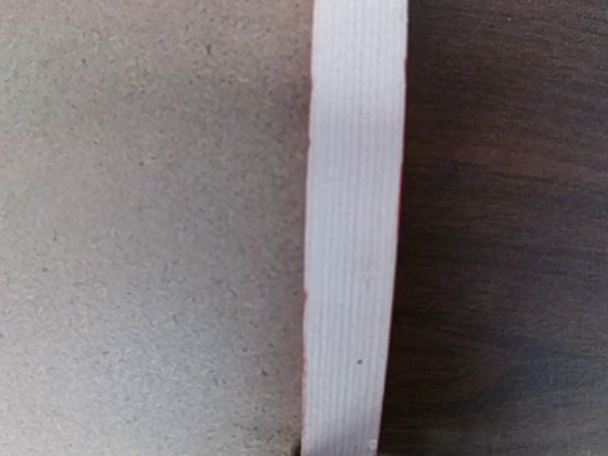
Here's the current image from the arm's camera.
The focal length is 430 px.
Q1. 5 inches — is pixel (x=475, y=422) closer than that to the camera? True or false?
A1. True.

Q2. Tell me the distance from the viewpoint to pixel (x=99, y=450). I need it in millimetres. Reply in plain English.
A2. Pixel (x=99, y=450) appears at a camera distance of 107 millimetres.

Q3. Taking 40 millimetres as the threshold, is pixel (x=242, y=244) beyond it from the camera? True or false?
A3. True.

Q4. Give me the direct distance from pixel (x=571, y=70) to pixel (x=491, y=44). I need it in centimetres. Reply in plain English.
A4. The direct distance between pixel (x=571, y=70) and pixel (x=491, y=44) works out to 2.0 centimetres.

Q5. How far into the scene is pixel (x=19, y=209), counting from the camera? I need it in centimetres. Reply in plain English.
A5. From where the picture was taken, pixel (x=19, y=209) is about 9.9 centimetres away.

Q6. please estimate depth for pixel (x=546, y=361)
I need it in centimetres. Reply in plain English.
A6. From the lens, pixel (x=546, y=361) is about 8.8 centimetres away.

